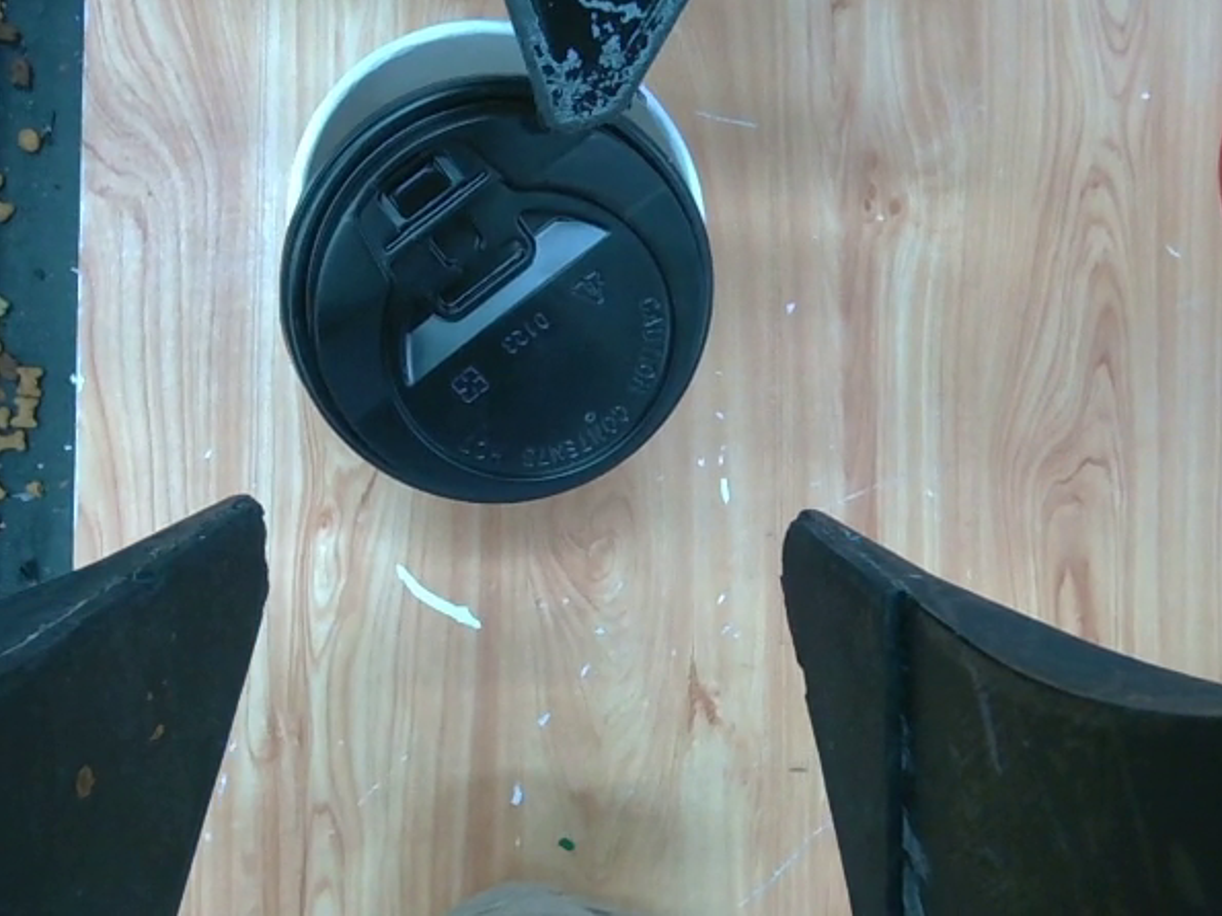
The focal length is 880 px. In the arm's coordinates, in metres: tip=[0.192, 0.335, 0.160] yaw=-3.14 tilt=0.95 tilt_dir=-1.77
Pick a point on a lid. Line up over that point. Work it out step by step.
Lid: at (498, 290)
Going straight down, the gripper lands at: (482, 511)
Offset right in the picture ≈ 0.000 m
Offset up in the picture ≈ 0.044 m
Picture right, in the arm's axes = (cos(yaw), sin(yaw)) = (cos(-3.14), sin(-3.14)) = (-1.000, -0.002)
Picture up, in the arm's axes = (-sin(yaw), cos(yaw)) = (0.002, -1.000)
Move = offset right × picture right + offset up × picture up = 0.000 × (-1.000, -0.002) + 0.044 × (0.002, -1.000) = (0.000, -0.044) m
Target = tip + move = (0.192, 0.335) + (0.000, -0.044) = (0.192, 0.291) m
Length of the move = √(0.000² + (-0.044)²) = 0.044 m
Lined up before the move (within 0.02 m)? 0.044 ≥ 0.02, so no
